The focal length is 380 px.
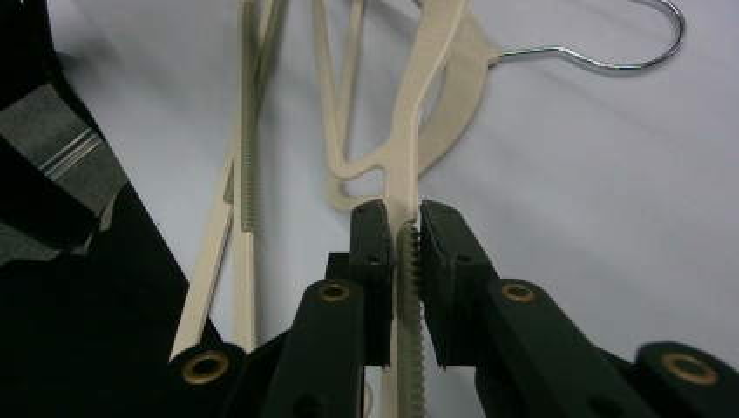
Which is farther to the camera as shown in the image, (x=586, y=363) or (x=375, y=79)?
(x=375, y=79)

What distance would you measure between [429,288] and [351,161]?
0.100 m

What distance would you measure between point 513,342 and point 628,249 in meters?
0.103

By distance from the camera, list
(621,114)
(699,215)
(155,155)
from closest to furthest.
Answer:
(699,215) → (621,114) → (155,155)

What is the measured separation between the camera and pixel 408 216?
9.9 cm

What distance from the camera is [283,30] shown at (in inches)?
8.72

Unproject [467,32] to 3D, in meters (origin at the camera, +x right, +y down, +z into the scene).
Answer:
(0.049, -0.088, 0.187)

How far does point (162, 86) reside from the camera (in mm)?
226

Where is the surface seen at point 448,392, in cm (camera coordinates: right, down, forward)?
(2.6, 6.1, 12.4)

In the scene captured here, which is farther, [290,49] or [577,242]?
[290,49]

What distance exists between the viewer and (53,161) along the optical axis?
1.175 meters

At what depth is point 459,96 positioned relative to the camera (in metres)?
0.172

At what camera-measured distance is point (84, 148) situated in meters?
1.167

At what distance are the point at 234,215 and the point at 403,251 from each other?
105mm

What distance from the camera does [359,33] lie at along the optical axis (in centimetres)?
20.6

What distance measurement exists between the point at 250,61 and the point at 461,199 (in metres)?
0.144

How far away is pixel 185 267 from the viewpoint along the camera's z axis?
171mm
